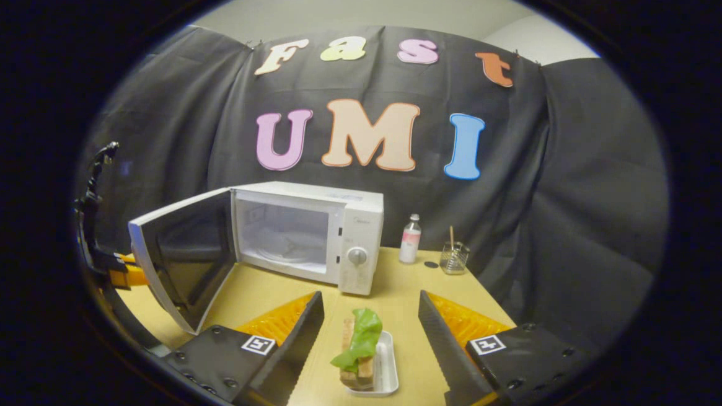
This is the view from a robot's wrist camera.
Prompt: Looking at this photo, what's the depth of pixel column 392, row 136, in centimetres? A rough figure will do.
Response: 72 centimetres

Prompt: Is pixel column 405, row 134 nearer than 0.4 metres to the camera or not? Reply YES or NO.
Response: NO

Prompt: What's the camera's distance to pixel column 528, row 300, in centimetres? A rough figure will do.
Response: 58 centimetres

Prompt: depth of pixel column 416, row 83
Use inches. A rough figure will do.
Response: 26 inches

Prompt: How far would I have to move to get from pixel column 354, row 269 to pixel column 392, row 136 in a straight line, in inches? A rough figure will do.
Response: 22 inches

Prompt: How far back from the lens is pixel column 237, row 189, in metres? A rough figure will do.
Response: 0.46 metres

